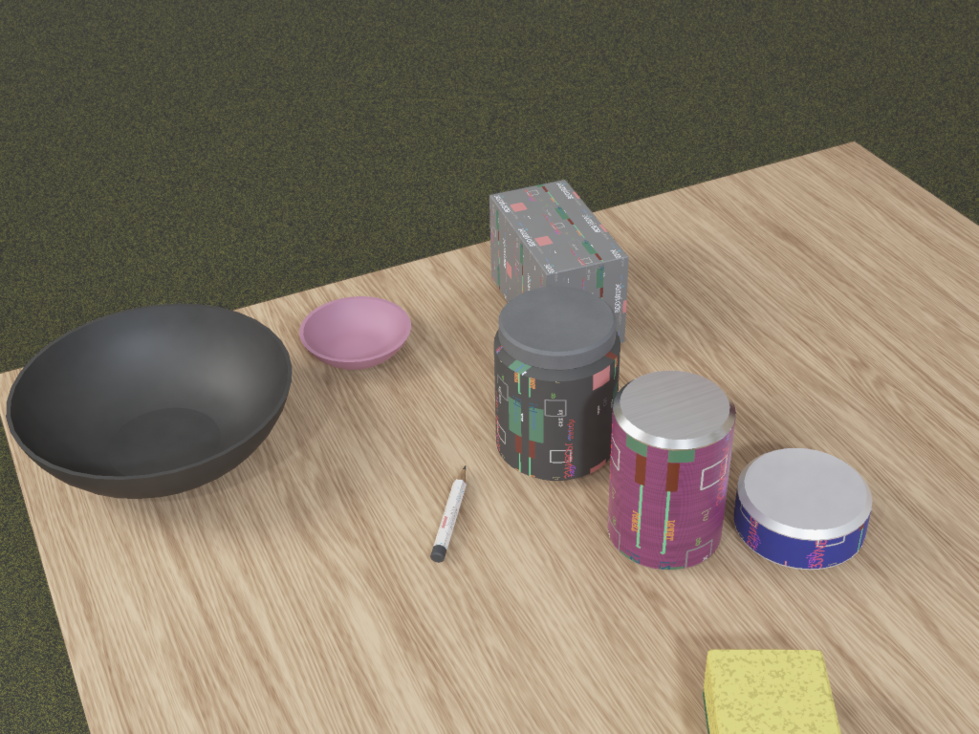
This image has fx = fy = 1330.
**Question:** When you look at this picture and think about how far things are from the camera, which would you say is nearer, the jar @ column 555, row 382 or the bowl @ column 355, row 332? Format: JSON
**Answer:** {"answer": "jar"}

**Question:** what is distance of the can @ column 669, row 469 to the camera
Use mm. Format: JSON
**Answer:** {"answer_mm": 787}

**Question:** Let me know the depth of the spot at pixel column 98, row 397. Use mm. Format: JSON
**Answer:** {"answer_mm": 971}

